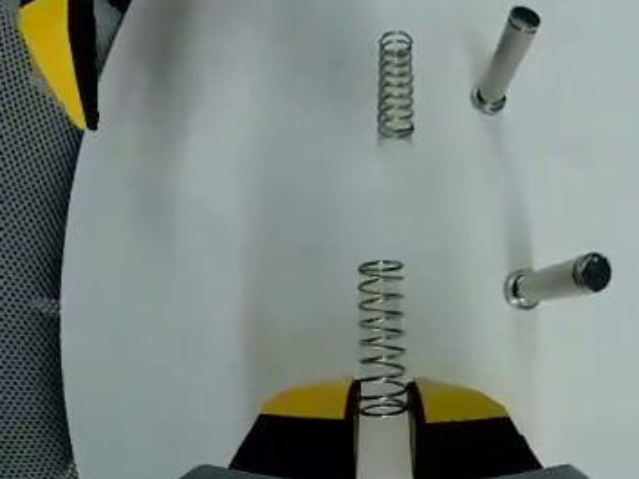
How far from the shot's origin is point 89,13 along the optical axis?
94 mm

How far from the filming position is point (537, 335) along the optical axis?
137mm

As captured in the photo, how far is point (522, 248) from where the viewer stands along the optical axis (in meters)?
0.15

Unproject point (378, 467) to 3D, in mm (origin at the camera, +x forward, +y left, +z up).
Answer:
(130, -20, -90)

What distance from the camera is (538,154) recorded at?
0.16m

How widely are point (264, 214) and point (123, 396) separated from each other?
0.352 feet

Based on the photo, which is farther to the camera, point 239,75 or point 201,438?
point 239,75

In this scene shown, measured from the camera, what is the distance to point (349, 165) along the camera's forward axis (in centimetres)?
16.6

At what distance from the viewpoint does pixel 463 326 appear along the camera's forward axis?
0.466 ft

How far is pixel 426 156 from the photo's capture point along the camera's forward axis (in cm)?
16.4

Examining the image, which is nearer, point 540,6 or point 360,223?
point 360,223

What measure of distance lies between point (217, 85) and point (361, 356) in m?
0.15

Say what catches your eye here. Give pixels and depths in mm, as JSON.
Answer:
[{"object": "held spring", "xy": [383, 326], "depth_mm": 146}]

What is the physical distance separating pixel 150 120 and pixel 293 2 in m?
0.11

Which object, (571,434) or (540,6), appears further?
(540,6)

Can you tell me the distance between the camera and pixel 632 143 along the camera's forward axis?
6.07 inches

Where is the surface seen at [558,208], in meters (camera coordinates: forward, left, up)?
(0.150, -0.108, 0.014)

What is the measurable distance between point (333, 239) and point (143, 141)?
11.5 centimetres
